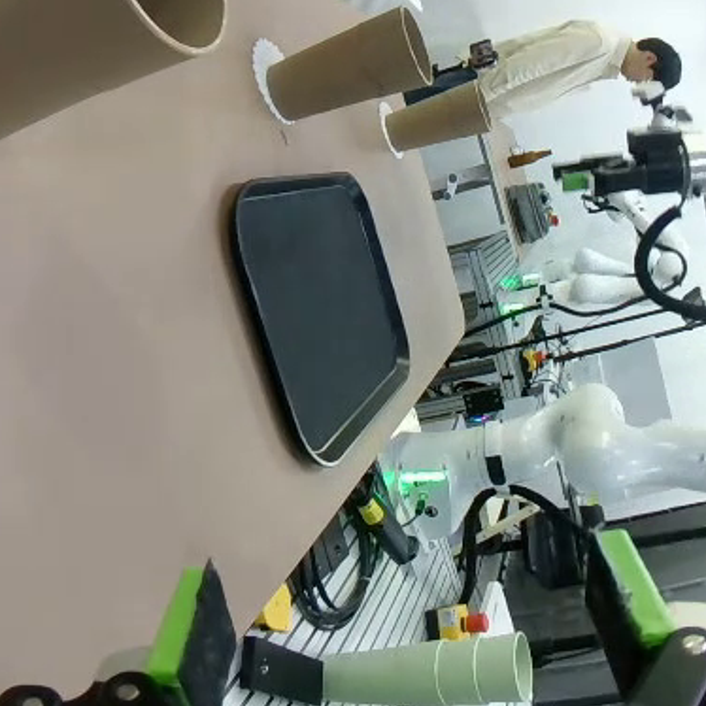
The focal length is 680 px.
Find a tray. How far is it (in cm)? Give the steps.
Location: (304, 242)
Edge pixels: (286, 179), (360, 430)
Size in the image = sqrt((360 - 286)**2 + (430 - 179)**2) = 262 px
Physical size ~ 27.7 cm
Depth = focal length * physical size / size in the image = 680 * 27.7 / 262 = 71.9 cm
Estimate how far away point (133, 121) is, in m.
0.440
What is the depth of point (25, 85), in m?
0.234
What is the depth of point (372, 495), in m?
0.958
